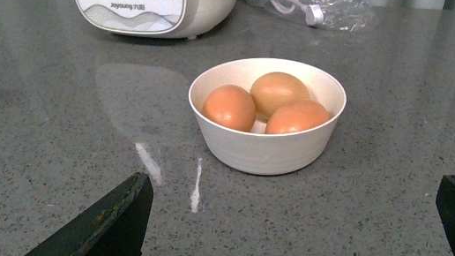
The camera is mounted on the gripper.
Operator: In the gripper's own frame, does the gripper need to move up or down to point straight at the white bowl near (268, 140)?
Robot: down
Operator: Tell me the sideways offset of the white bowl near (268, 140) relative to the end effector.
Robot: left by 0.3 cm
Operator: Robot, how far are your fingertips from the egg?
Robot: 16.4 cm
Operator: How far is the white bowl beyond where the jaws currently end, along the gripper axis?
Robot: 10.4 cm
